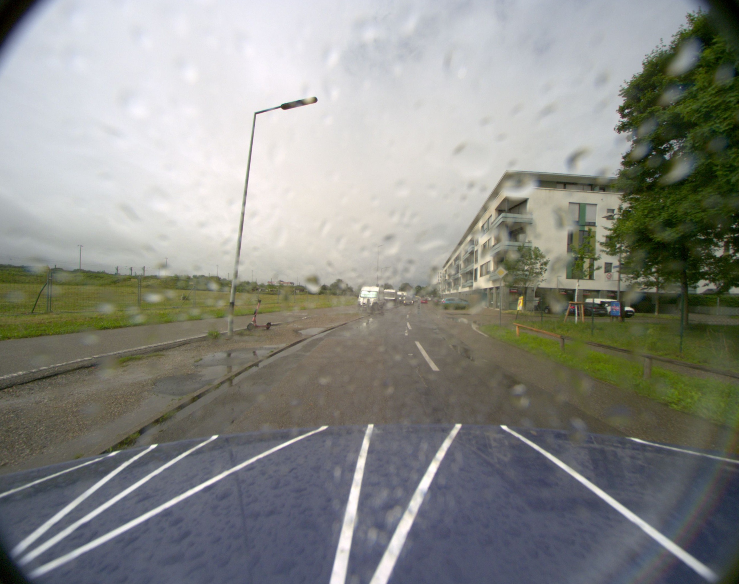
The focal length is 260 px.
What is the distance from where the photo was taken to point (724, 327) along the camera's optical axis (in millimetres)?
16461

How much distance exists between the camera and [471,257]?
58.2m

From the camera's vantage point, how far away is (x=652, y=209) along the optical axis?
13193mm

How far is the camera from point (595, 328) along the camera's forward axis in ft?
42.3

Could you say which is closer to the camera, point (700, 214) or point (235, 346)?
point (235, 346)

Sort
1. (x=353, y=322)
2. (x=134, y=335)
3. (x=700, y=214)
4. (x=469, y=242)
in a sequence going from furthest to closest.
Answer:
(x=469, y=242)
(x=353, y=322)
(x=700, y=214)
(x=134, y=335)

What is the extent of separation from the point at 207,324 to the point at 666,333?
2256 centimetres

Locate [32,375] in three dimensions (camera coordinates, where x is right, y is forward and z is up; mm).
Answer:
(-5699, 4363, -1360)

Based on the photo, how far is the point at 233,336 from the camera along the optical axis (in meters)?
8.88

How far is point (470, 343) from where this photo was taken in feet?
30.1

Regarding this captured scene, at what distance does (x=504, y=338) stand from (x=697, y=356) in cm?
521

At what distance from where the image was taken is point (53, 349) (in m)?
5.90

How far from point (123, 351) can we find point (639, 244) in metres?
20.1

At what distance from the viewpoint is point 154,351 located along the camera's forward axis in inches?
254

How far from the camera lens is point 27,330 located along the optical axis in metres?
7.10

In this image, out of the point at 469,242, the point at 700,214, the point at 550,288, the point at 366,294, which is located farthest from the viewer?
the point at 469,242

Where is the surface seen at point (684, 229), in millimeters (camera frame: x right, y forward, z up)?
(11714, 9707, 2452)

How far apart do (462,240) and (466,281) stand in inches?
649

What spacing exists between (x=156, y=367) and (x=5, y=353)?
122 inches

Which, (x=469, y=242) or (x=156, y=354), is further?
(x=469, y=242)

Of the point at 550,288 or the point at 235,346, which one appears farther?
the point at 550,288

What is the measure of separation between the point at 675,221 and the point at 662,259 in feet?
22.9

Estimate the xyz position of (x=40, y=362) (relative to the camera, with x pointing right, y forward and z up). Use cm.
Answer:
(-631, 495, -129)
